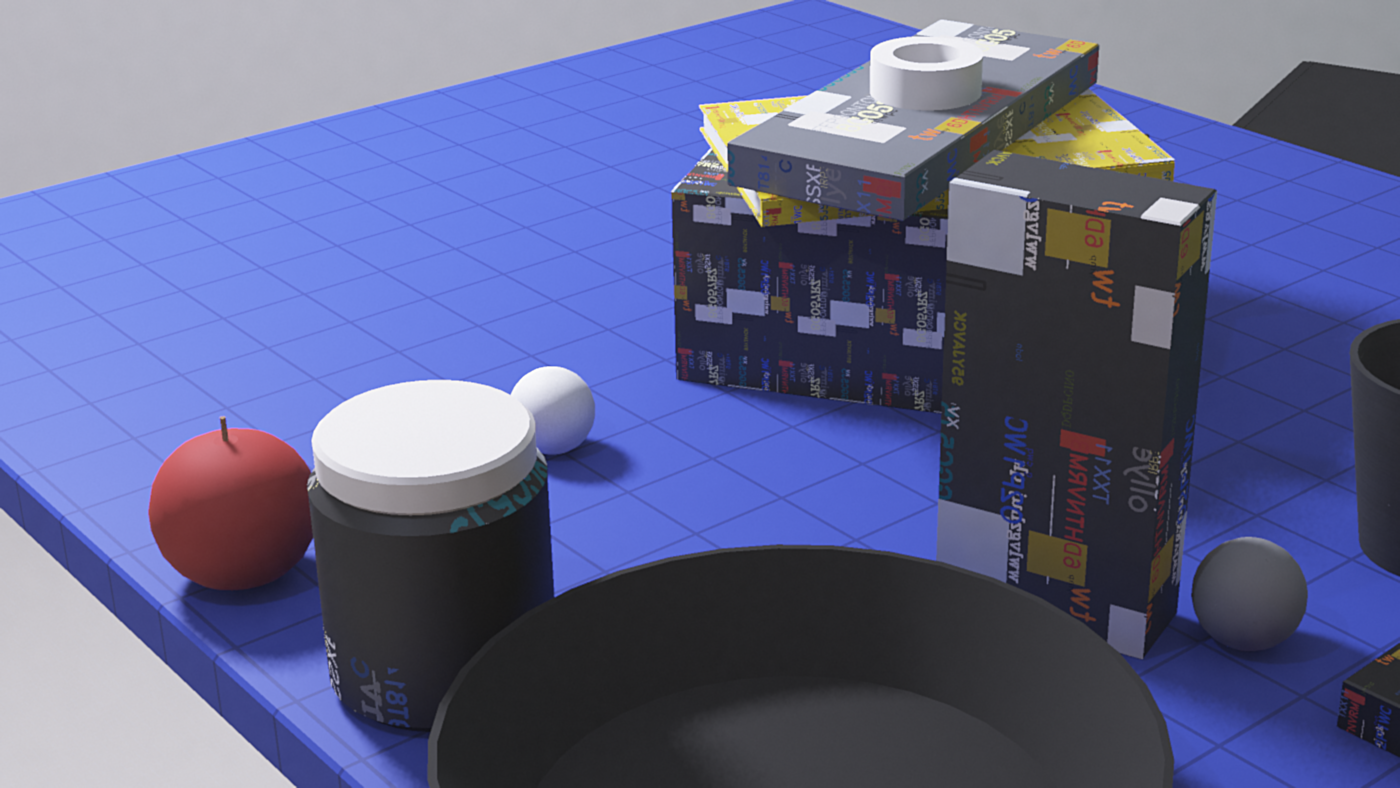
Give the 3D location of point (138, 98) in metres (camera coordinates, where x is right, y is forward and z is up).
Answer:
(-0.892, 3.387, 0.469)

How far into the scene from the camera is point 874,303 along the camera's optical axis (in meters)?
0.979

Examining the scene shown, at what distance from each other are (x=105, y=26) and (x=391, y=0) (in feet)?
1.464

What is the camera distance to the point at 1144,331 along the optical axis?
0.751m

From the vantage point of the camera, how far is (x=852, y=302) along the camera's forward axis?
98.2 centimetres

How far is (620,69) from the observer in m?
1.470

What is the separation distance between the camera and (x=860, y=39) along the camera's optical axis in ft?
4.993

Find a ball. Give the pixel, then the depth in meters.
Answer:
[557, 408], 0.941 meters

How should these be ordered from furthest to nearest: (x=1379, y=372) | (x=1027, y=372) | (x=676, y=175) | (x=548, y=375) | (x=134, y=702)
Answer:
(x=134, y=702) > (x=676, y=175) > (x=548, y=375) > (x=1379, y=372) > (x=1027, y=372)

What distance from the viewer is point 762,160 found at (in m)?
0.938

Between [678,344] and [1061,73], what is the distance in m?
0.226

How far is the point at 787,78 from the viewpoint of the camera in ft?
4.741

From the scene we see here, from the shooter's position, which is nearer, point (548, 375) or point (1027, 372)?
point (1027, 372)

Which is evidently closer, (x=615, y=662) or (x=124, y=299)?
(x=615, y=662)

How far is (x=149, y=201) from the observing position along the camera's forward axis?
1.259m

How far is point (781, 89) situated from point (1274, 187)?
343 mm

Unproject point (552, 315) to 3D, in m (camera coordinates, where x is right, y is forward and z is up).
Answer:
(-0.076, 1.102, 0.041)

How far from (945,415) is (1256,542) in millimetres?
125
